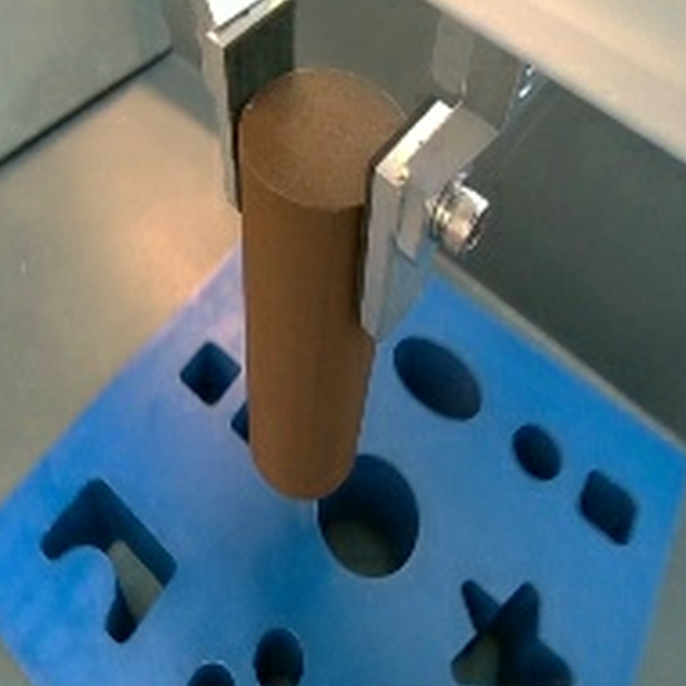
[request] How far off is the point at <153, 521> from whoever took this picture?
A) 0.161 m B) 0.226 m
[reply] B
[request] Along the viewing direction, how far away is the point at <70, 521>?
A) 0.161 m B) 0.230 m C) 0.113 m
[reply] B
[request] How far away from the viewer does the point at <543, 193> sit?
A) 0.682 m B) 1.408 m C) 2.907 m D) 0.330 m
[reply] D
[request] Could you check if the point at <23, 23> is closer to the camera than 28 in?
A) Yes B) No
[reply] A
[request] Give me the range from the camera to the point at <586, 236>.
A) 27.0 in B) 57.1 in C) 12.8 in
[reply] C
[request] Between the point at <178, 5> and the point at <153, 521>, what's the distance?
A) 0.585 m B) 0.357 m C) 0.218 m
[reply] B
